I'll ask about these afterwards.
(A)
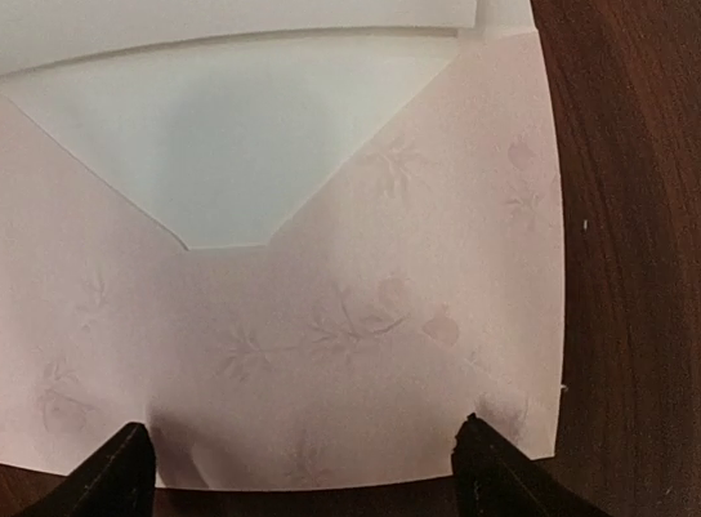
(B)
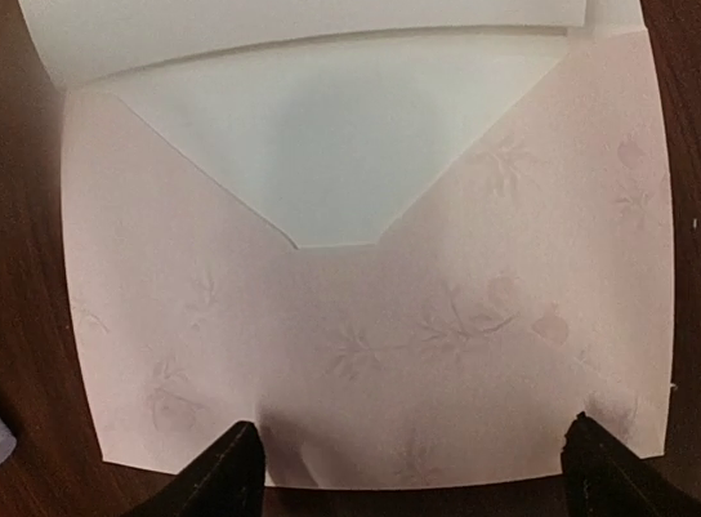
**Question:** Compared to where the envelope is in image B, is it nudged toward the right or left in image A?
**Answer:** Left.

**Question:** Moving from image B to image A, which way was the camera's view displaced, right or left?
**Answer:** Right.

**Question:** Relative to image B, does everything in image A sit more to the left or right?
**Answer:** Left.

